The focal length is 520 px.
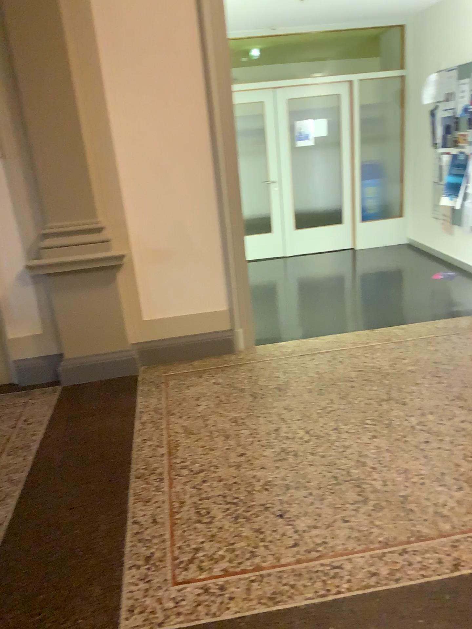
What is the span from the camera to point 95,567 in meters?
2.02

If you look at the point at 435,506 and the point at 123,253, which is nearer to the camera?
the point at 435,506

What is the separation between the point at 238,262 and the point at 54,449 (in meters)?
1.82

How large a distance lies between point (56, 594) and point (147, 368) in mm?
2004

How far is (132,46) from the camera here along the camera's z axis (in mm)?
3320

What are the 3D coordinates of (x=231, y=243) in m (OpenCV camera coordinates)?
(-0.03, -0.47, 3.81)

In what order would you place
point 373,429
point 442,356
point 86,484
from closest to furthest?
point 86,484, point 373,429, point 442,356

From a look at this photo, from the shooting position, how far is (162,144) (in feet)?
11.6

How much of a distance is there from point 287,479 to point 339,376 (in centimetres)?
114

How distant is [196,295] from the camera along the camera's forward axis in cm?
388

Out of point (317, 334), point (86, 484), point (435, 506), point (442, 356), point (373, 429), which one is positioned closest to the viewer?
point (435, 506)

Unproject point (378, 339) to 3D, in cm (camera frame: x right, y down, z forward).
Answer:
(109, 24, 395)

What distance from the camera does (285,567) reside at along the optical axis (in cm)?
195

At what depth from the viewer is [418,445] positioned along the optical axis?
2611 mm

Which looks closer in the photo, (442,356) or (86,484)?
(86,484)

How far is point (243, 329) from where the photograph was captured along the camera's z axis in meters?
4.00

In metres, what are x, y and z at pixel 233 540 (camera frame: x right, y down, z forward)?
(-0.01, 0.94, 2.10)

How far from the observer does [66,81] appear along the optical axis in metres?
3.30

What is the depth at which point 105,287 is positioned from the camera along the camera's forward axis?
366cm

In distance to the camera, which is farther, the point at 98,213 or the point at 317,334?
the point at 317,334

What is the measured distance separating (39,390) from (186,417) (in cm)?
123

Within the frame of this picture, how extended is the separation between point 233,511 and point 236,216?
218 centimetres

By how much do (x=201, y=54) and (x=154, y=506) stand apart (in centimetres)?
275
